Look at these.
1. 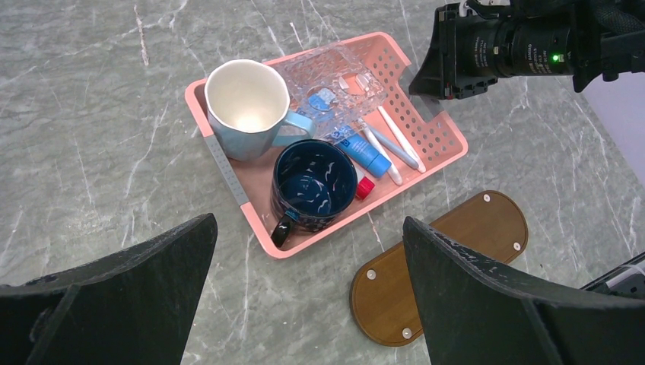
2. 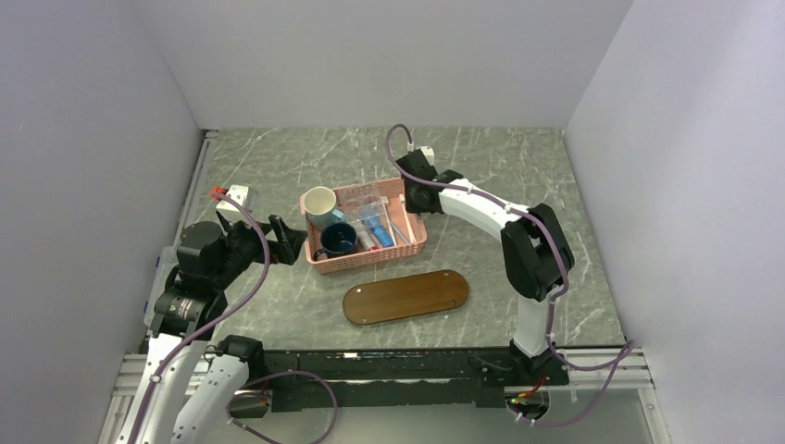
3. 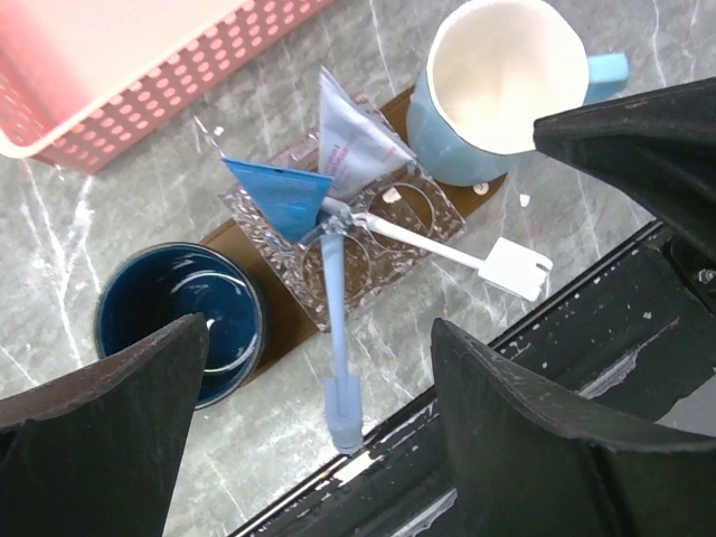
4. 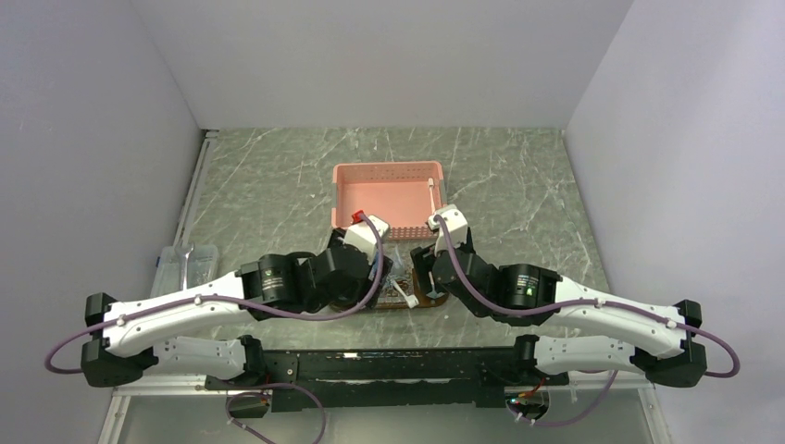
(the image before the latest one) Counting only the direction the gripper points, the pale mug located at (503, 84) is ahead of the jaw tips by 6 inches.
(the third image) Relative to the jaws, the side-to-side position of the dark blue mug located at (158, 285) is 4 inches to the left.
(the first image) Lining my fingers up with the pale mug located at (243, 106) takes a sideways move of 3 inches to the left.
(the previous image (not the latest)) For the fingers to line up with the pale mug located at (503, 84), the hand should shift 4 inches to the right.
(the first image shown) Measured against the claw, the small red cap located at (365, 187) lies right.
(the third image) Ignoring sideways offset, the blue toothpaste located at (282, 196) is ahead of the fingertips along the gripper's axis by 3 inches.
